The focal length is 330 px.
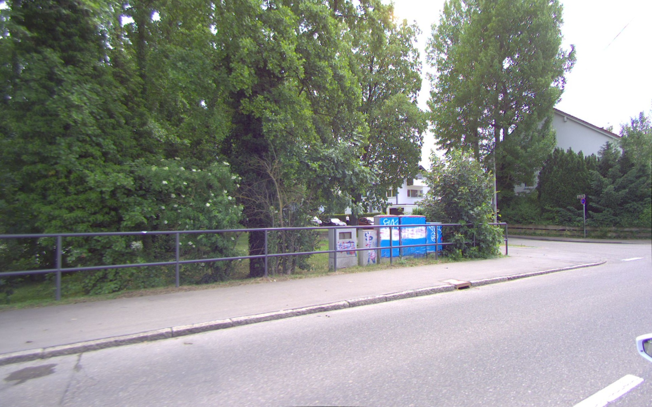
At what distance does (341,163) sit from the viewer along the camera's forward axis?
9.69 metres

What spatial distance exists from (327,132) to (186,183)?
169 inches

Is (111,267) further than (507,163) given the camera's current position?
No

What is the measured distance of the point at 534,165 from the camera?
28273 millimetres

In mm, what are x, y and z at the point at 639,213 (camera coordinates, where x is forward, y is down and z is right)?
(21391, 490, 19897)

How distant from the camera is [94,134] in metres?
6.92

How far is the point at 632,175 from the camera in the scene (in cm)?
2230

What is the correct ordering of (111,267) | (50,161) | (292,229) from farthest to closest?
(292,229) > (111,267) > (50,161)

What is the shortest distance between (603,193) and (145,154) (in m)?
26.4

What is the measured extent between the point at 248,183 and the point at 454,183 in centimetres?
695

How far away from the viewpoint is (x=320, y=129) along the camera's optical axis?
31.7ft

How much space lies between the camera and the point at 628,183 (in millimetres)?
21558

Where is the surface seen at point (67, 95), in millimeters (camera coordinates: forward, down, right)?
(5971, -1900, -4667)

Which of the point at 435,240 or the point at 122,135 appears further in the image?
the point at 435,240

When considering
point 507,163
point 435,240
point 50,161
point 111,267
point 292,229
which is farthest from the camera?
point 507,163

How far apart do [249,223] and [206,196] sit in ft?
5.28

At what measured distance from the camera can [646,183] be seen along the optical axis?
74.5ft

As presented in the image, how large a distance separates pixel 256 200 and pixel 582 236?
22.0m

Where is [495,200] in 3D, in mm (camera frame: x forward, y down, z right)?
(30372, -506, 15150)

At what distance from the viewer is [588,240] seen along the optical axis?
1847cm

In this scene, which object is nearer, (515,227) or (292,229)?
(292,229)

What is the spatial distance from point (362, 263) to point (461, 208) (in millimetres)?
4438

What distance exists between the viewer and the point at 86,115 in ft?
21.3
